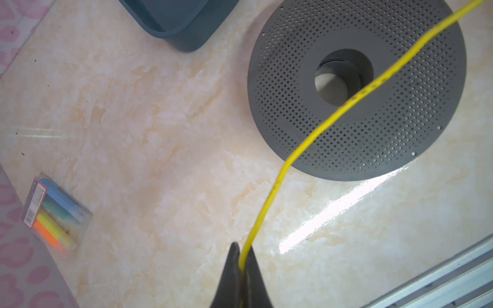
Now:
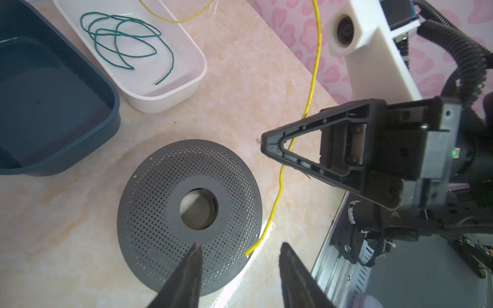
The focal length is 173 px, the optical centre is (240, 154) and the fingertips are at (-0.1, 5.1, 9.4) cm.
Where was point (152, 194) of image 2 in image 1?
[283, 55]
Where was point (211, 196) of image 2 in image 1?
[356, 70]
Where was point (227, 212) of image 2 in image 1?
[390, 85]
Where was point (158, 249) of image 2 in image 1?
[288, 120]
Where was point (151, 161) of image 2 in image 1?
[281, 12]
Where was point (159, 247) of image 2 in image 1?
[288, 118]
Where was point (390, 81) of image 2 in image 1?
out of view
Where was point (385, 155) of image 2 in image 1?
out of view
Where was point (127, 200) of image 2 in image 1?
[255, 63]
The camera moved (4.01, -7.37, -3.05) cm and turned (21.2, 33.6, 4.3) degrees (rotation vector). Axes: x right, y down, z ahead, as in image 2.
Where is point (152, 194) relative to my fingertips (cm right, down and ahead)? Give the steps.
In image 1: (283, 55)
Lens distortion: small, but non-square pixels can throw off triangulation
Depth ≈ 23.1 cm
Right of the camera ≈ -11.7 cm
Down from the camera ≈ 5.1 cm
Offset = (right, down, depth) − fingertips = (-11.7, 5.1, 23.1) − (-0.1, 5.1, 9.4) = (-11.6, 0.0, 13.7) cm
Between the fingers? no
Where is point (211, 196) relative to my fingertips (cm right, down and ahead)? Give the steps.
In image 1: (356, 70)
Lens distortion: small, but non-square pixels can throw off triangulation
Depth ≈ 28.7 cm
Right of the camera ≈ -4.8 cm
Down from the camera ≈ 6.6 cm
Offset = (right, down, depth) − fingertips = (-4.8, 6.6, 28.7) − (-0.1, 5.1, 9.4) = (-4.7, 1.5, 19.3) cm
Between the fingers? no
